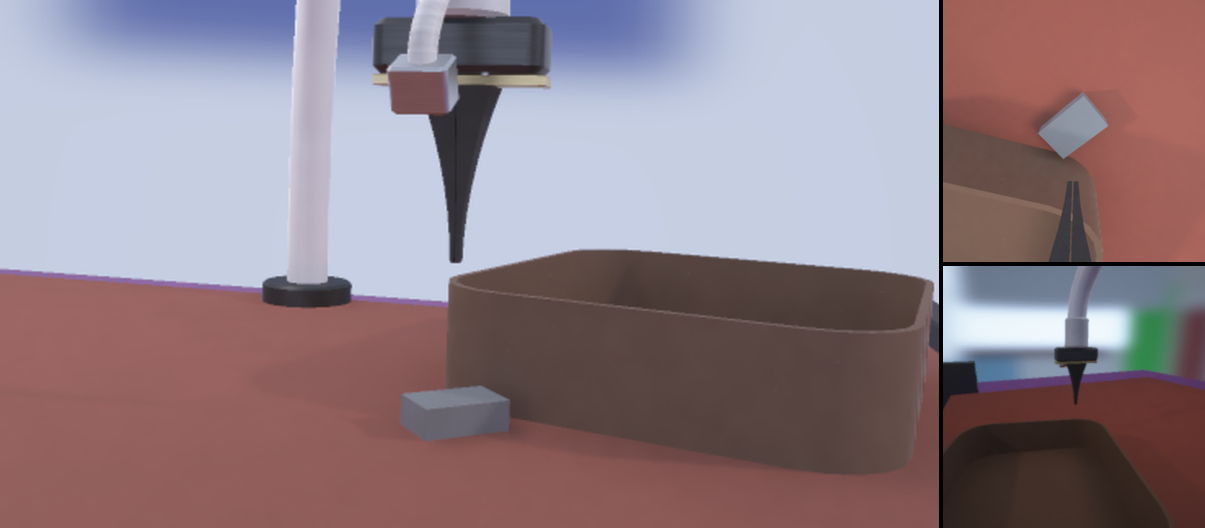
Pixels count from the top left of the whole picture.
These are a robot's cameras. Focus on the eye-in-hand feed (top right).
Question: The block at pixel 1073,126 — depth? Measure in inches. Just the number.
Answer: 6.7

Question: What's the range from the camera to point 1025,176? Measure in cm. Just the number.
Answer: 15.3

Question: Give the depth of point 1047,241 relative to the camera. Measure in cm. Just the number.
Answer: 24.7

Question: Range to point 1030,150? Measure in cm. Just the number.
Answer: 18.9

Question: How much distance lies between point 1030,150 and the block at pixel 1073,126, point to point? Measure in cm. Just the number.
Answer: 5.2

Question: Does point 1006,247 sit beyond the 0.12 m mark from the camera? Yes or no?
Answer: yes

